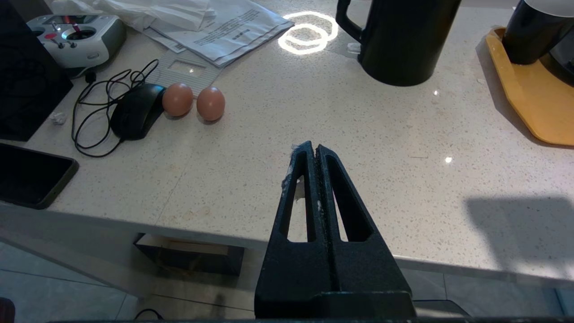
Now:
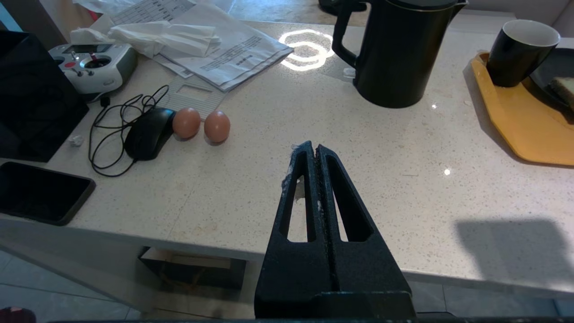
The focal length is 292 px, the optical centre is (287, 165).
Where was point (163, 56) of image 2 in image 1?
[154, 29]
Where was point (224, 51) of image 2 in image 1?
[219, 25]
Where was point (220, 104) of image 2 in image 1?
[214, 81]
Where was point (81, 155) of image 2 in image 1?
[64, 134]
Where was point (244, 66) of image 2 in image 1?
[241, 41]
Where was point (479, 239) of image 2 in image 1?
[493, 226]
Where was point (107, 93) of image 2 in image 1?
[93, 68]
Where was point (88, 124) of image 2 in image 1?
[71, 101]
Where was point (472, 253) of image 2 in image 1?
[486, 241]
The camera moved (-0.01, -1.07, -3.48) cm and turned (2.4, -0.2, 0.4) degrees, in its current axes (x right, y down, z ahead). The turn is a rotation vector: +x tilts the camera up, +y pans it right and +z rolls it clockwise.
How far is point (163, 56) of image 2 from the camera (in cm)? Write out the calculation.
In image 1: (154, 29)
Lens distortion: small
With the camera's turn undone = (154, 29) rotated by (-2.4, 0.2, -0.4) degrees = (157, 45)
Shift in y = 45 - 56 = -11 px
Pixels from centre = 45 - 165 = -120 px
Depth = (focal length × move down - pixels from centre × move ahead) / shift = (292 × (-1.07) - (-120) × (-3.48)) / (-11) = (-312.44 - 417.6) / (-11) = -730.04 / (-11) = 66.4 cm
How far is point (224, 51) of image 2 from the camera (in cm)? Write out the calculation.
In image 1: (219, 25)
Lens distortion: small
With the camera's turn undone = (219, 25) rotated by (-2.4, 0.2, -0.4) degrees = (220, 40)
Shift in y = 40 - 51 = -11 px
Pixels from centre = 40 - 165 = -125 px
Depth = (focal length × move down - pixels from centre × move ahead) / shift = (292 × (-1.07) - (-125) × (-3.48)) / (-11) = (-312.44 - 435) / (-11) = -747.44 / (-11) = 67.9 cm
